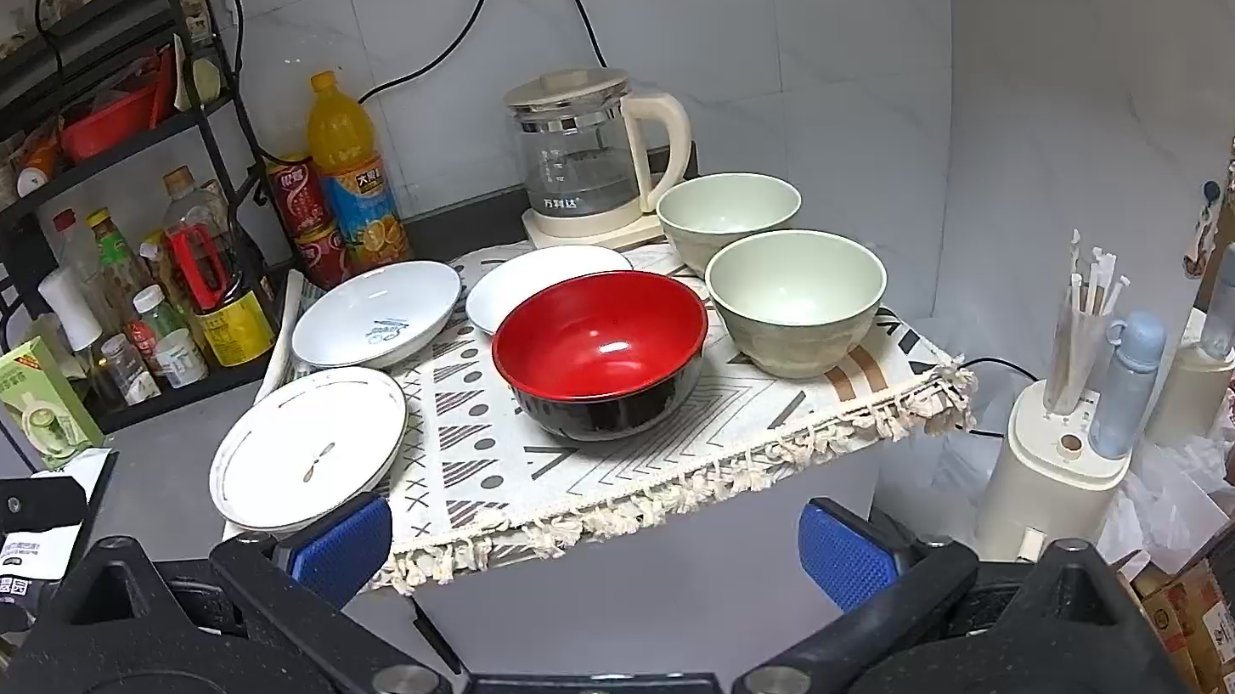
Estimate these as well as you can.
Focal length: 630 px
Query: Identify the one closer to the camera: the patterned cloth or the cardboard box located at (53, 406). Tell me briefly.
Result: It looks like the patterned cloth is nearer.
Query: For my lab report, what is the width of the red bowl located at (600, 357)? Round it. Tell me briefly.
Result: My estimate is 15 cm.
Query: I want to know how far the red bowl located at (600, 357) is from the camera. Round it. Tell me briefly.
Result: 53 cm, roughly.
